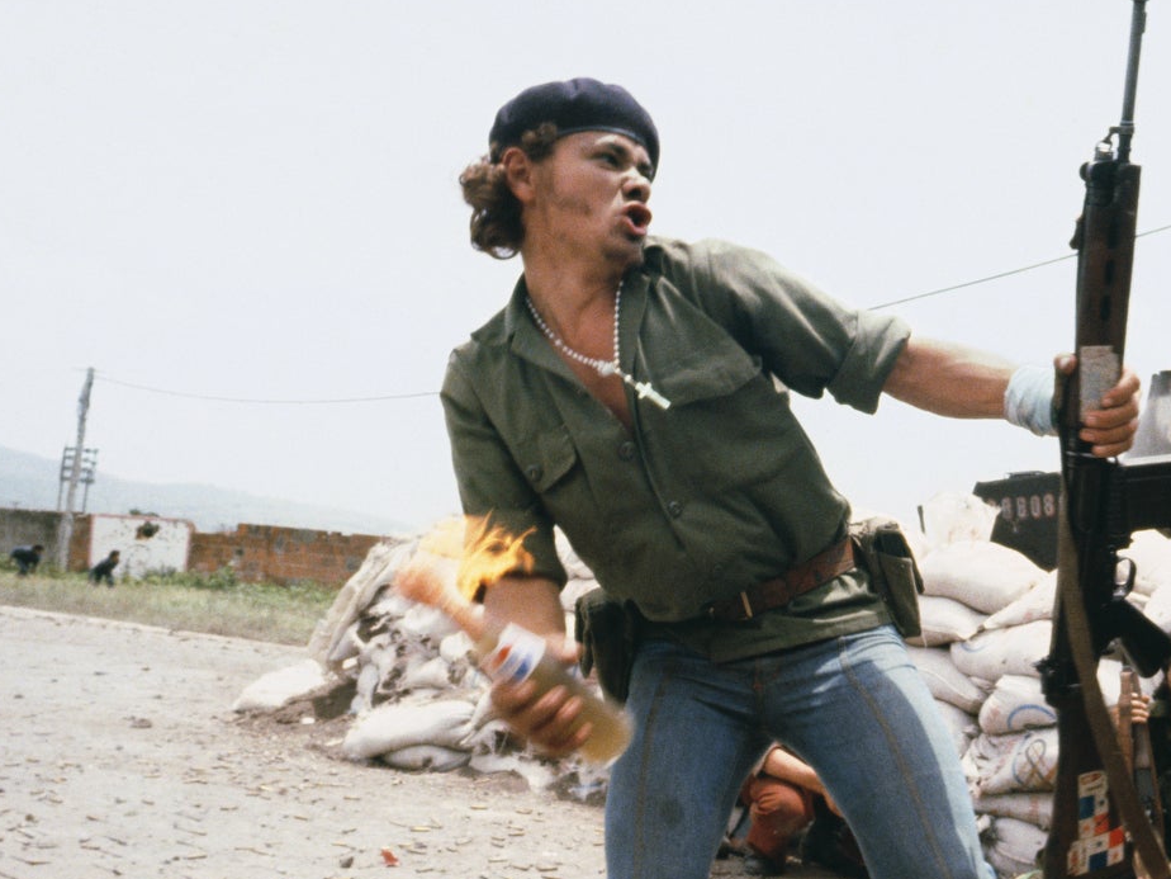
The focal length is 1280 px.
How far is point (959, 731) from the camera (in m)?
5.336
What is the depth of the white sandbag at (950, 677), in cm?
532.0
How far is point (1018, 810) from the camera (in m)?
4.844
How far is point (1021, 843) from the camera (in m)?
4.836
